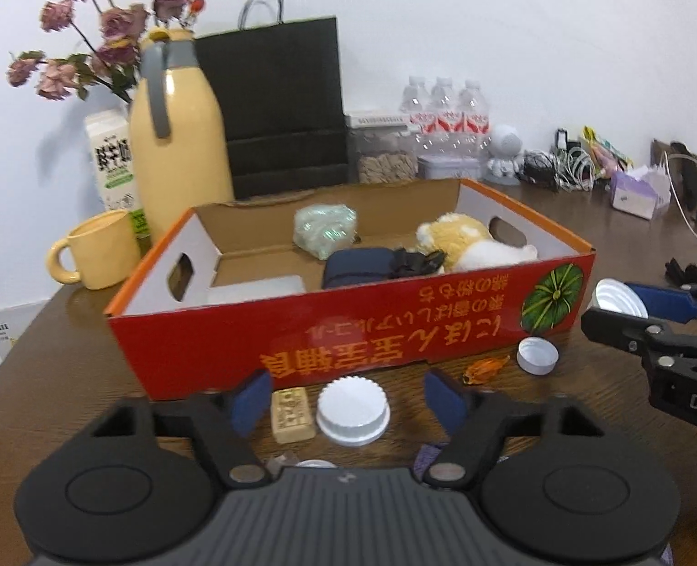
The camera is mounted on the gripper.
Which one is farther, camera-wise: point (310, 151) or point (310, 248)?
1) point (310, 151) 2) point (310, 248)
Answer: 1)
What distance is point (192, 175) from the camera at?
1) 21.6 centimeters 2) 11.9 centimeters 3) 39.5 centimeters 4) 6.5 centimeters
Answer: 3)
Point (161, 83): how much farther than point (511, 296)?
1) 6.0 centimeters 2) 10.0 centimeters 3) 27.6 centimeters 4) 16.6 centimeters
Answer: 2)
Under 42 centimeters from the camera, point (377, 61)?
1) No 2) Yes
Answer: 1)
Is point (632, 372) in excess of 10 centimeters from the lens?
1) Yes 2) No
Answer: 1)
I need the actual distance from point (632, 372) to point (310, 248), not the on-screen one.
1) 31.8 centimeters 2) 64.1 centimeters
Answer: 1)
